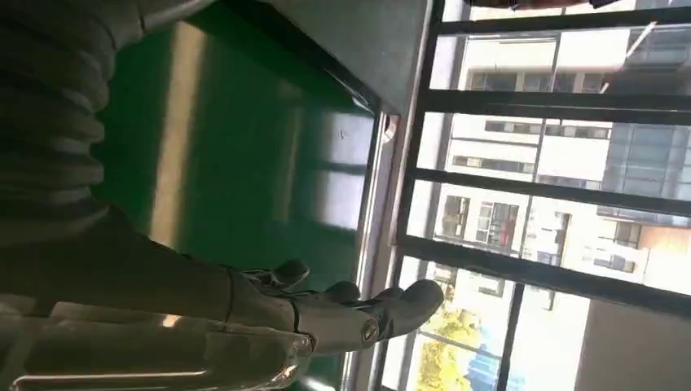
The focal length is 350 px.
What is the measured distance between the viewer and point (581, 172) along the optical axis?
82.30 inches

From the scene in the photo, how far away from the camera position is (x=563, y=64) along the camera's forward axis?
2.124 meters

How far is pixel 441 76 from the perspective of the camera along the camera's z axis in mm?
2434

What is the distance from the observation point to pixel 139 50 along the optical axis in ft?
0.857

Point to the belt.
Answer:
(237, 147)

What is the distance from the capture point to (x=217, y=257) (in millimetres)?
372

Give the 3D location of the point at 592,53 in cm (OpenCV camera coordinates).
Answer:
(145.1, -85.2, 205.2)

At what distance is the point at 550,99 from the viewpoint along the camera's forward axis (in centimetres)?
209.1

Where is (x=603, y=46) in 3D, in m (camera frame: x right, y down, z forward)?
(1.496, -0.885, 2.029)

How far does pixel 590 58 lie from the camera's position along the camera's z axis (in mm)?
2057

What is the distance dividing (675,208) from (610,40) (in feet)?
3.294

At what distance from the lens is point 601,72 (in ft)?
6.651

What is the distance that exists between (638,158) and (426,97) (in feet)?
4.197
